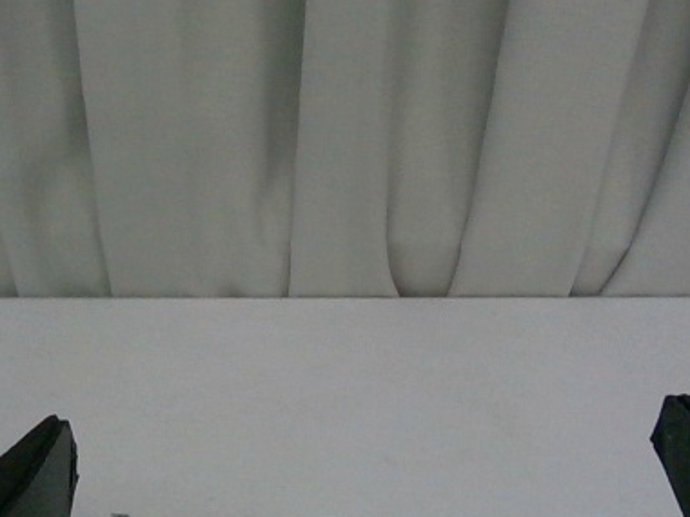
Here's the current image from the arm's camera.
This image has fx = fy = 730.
(1) What is the depth value of the spot at pixel (49, 144)?
Solution: 19.6 inches
(2) What is the depth value of the spot at pixel (529, 399)?
Solution: 19.7 inches
(3) What is the depth value of the spot at pixel (683, 365)?
Solution: 21.3 inches
(4) What is the depth value of the spot at pixel (567, 343)?
Solution: 21.9 inches
(5) What is the depth value of the spot at pixel (471, 514)?
Solution: 16.3 inches
(6) What is the depth value of the spot at pixel (253, 327)?
Solution: 21.8 inches
(7) what is distance of the spot at pixel (487, 97) to the camera
Solution: 19.6 inches
(8) How far is it from the spot at pixel (567, 343) over to the spot at pixel (683, 365)?
Solution: 3.1 inches
